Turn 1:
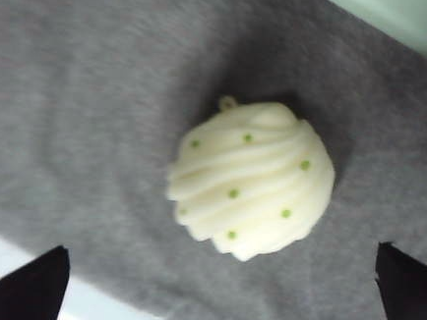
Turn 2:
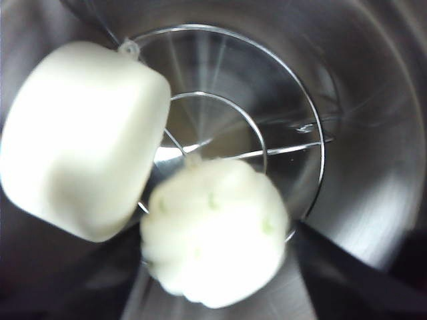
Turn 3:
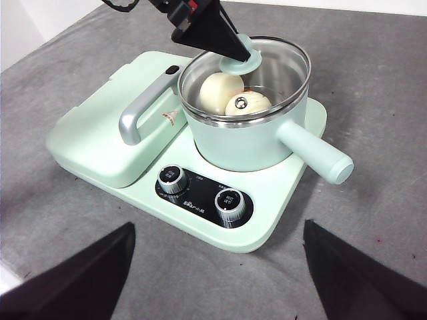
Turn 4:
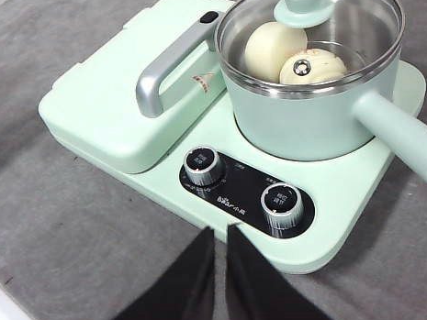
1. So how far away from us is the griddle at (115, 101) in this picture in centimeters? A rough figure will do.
about 43 centimetres
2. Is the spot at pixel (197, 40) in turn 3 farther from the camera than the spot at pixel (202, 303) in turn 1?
yep
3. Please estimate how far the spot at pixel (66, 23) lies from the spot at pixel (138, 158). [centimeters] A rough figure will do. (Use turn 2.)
about 9 centimetres
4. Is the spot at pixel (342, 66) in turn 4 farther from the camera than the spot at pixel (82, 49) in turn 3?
nope
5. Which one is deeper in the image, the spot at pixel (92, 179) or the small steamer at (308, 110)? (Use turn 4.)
the spot at pixel (92, 179)
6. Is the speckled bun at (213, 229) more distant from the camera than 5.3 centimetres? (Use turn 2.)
yep
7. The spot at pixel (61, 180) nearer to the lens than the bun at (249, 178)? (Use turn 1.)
nope
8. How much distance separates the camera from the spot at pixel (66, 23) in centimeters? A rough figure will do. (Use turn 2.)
about 13 centimetres
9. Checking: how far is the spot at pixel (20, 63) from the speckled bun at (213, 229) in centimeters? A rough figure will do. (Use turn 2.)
about 11 centimetres
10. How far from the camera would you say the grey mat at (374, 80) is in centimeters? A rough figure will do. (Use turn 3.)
about 53 centimetres
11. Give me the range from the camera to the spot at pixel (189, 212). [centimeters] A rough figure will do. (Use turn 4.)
about 37 centimetres
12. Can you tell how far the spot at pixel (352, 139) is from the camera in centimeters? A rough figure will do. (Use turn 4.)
about 35 centimetres
